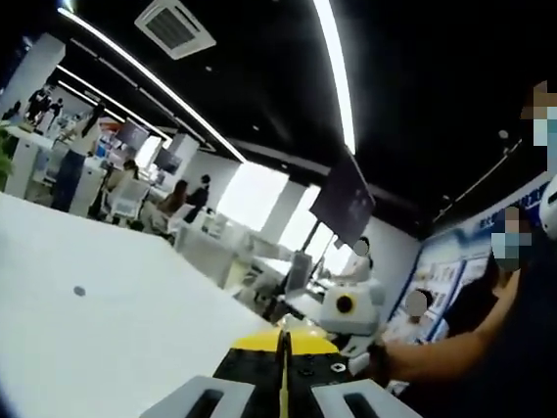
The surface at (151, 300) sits 52.1 centimeters from the camera.
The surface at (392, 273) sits 379.4 centimeters from the camera.
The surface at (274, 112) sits 331.2 centimeters from the camera.
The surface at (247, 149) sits 486.6 centimeters from the camera.
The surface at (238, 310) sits 79.7 centimeters from the camera.
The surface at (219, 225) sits 456.0 centimeters from the camera.
